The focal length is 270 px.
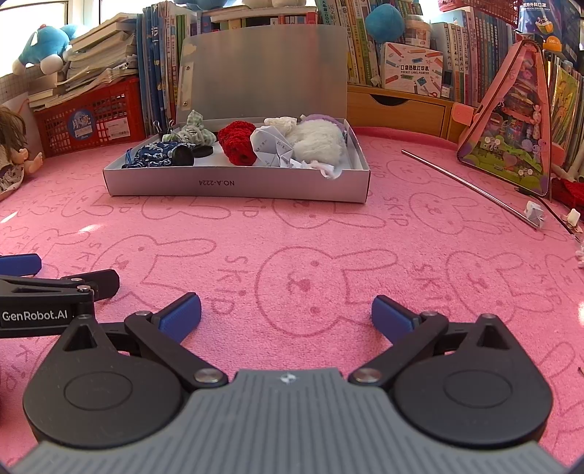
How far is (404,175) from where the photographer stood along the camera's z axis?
0.32 m

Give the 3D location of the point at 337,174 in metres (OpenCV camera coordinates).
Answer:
(0.045, -0.053, 0.245)

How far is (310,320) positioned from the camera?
0.15 metres

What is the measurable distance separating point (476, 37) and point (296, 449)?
0.66 m

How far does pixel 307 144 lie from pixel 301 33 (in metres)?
0.26

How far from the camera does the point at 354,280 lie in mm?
177

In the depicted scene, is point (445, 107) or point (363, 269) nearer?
point (363, 269)

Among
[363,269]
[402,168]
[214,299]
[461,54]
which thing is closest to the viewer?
[214,299]

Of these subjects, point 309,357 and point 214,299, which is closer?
point 309,357

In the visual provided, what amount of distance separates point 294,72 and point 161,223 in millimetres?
350

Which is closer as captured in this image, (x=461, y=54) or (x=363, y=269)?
(x=363, y=269)

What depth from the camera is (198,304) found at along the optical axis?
0.14 metres

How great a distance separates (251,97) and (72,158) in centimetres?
42.5

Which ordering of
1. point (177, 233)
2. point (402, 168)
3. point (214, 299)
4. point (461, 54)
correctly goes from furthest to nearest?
point (461, 54) > point (402, 168) > point (177, 233) > point (214, 299)

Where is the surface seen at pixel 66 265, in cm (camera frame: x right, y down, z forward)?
(-19.6, 3.0, 17.9)

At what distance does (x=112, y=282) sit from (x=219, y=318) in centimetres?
8.1

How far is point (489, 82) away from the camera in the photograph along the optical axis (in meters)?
0.40

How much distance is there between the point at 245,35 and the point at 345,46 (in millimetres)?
181

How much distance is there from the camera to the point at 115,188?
0.881 ft

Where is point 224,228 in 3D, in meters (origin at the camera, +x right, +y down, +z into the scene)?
(-0.054, -0.003, 0.224)

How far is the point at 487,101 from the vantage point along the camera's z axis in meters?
0.31

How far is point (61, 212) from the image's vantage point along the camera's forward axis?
25.4cm

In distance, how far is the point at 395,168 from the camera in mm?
338
